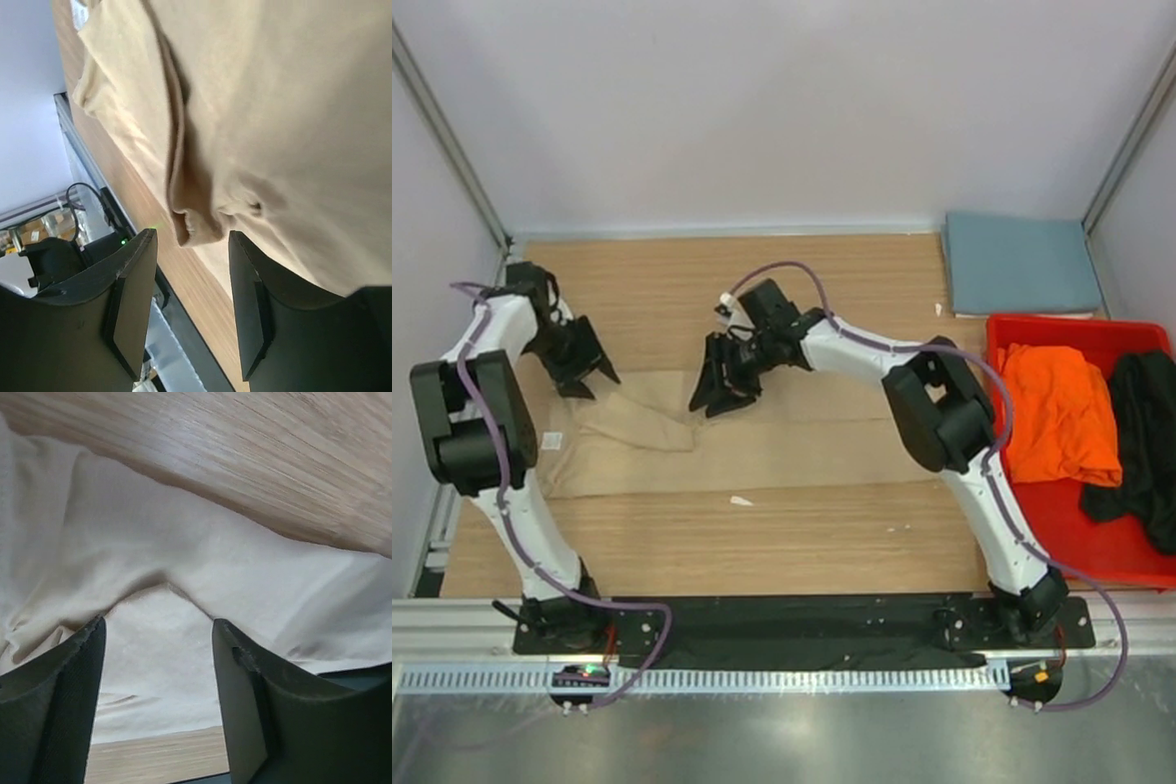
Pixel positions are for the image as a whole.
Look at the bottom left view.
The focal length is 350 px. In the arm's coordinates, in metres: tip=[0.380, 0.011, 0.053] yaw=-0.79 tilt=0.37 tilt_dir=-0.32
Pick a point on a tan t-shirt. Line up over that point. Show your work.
Tan t-shirt: pixel (151, 542)
Going straight down, the gripper lands at: (144, 583)
Gap right in the image ≈ 0.003 m
Gap up in the image ≈ 0.026 m
Image right, in the arm's axes = (cos(yaw), sin(yaw)) = (cos(-0.79), sin(-0.79)) = (0.704, -0.710)
Image up, in the arm's axes = (-sin(yaw), cos(yaw)) = (0.710, 0.704)
Move = gap right * image right + gap up * image up = 0.003 * (0.704, -0.710) + 0.026 * (0.710, 0.704) = (0.021, 0.016) m
Target = tip + move = (0.380, 0.011) + (0.021, 0.016) = (0.401, 0.027) m
Length of the move = sqrt(0.021^2 + 0.016^2) = 0.026 m
Lined up to begin with (within 0.02 m)? 0.026 >= 0.02, so no
